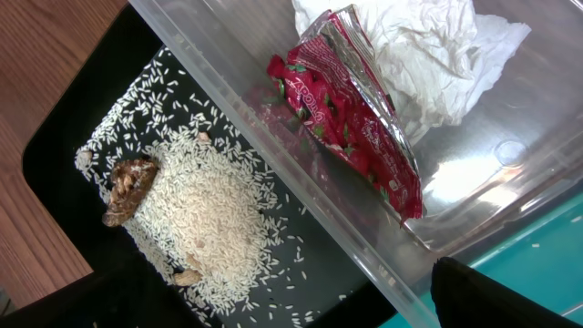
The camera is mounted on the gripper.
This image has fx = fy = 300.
1. How far laterally do the gripper fingers have to travel to be aligned with the black tray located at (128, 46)? In inches, please.
Left 5 inches
2. Tell me the sideways offset of the white napkin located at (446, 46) relative to the end effector. In inches, please.
Right 3 inches
3. How far must you still advance to be level with the white napkin? In inches, please.
4 inches
4. How far above or below the gripper's pointing line does the black tray sit in the in-hand camera? In inches, please.
Up 2 inches
5. How far ahead, along the approach direction, is the black tray from the gripper fingers? In inches, please.
7 inches
6. In its own camera frame, must the tool tip rise or drop to point straight at the white napkin?
Up
